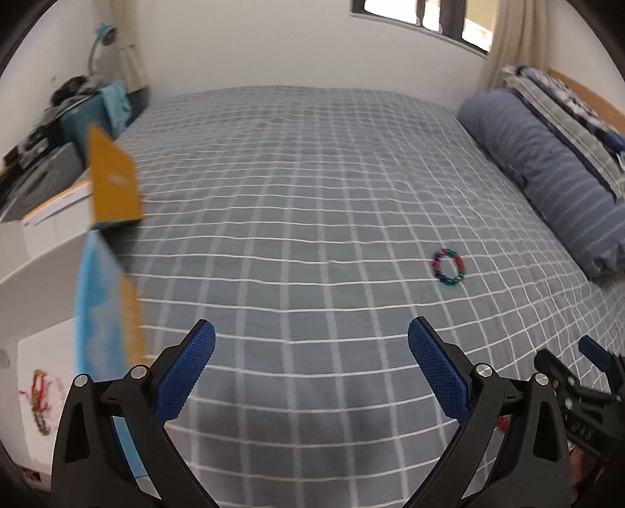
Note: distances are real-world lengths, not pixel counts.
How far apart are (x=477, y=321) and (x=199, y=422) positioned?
1.131ft

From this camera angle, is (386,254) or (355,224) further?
(355,224)

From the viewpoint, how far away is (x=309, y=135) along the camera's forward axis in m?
0.620

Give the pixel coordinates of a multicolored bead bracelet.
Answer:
(449, 267)

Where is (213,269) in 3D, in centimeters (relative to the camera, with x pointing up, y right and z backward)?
(-1.6, -12.5, -29.3)

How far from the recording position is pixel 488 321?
25.3 centimetres

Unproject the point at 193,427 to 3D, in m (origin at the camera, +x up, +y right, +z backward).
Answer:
(-0.165, -0.113, -0.168)

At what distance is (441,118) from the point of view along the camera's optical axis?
0.791 m

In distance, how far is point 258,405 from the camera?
192mm

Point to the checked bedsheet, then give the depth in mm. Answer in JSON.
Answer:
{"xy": [297, 188], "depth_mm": 434}

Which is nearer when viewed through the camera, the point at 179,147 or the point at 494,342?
the point at 494,342

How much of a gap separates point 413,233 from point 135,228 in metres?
0.481

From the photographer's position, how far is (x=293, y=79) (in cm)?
85.2

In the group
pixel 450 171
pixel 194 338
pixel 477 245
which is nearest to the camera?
pixel 194 338

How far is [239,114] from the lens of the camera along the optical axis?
28.02 inches

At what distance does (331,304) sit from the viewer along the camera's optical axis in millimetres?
269

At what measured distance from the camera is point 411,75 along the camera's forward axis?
80.4 cm

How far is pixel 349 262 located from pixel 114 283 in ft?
0.950

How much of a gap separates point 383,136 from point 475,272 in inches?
20.96
